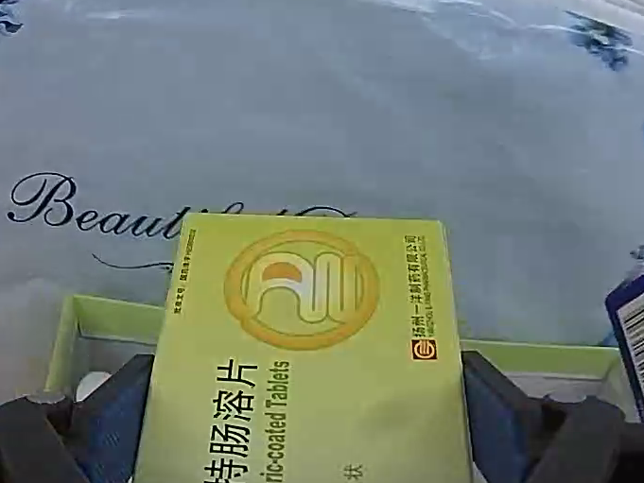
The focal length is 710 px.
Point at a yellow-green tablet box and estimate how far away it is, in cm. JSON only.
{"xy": [307, 388], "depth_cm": 13.5}
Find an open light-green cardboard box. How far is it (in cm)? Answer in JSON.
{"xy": [90, 326], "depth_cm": 29.1}
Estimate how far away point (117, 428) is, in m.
0.118
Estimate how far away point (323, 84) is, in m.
0.266
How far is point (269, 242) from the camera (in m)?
0.160
